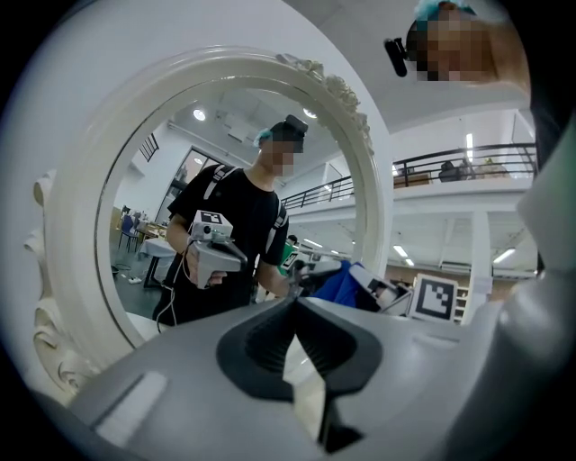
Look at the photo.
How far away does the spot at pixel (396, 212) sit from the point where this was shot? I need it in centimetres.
Around 185.1 cm.
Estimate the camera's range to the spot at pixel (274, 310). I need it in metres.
It's about 0.085 m away.
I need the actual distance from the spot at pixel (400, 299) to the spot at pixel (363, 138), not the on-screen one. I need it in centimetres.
Around 33.1 cm.
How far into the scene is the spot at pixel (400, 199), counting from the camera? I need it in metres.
It's about 1.803 m away.
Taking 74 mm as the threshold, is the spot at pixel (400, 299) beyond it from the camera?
Yes.
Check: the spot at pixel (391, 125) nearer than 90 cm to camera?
No.
